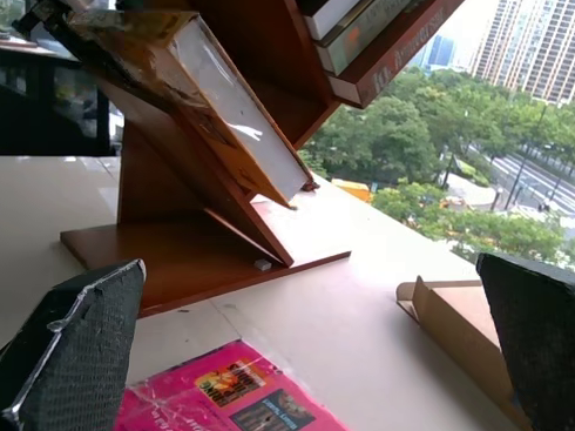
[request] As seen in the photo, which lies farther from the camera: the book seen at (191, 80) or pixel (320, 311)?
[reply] I think pixel (320, 311).
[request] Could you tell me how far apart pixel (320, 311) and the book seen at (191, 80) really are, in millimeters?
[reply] 260 mm or so.
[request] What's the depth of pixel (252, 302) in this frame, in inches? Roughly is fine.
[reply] Somewhere near 17 in.
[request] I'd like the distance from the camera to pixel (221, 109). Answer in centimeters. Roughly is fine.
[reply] About 30 cm from the camera.
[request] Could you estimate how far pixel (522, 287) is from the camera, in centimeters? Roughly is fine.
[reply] Approximately 9 cm.
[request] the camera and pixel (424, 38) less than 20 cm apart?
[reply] No.
